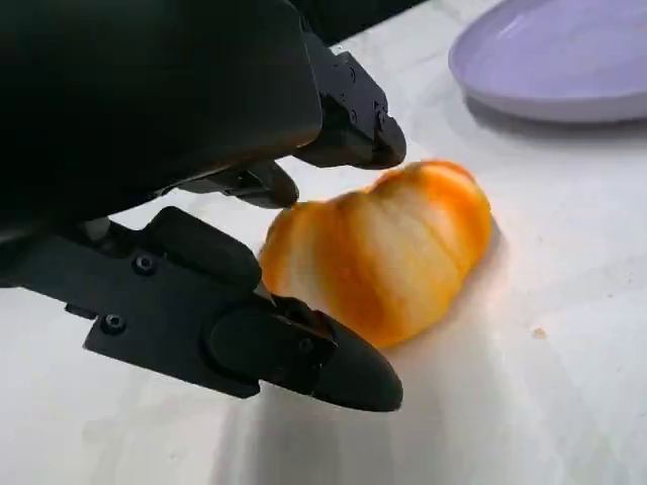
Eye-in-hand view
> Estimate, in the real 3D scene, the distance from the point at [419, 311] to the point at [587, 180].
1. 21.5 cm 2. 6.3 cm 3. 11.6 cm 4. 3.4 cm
3
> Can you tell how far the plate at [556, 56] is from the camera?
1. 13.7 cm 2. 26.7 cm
2
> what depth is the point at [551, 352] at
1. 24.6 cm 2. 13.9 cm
2
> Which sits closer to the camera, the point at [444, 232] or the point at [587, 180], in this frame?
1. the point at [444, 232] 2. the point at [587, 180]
1
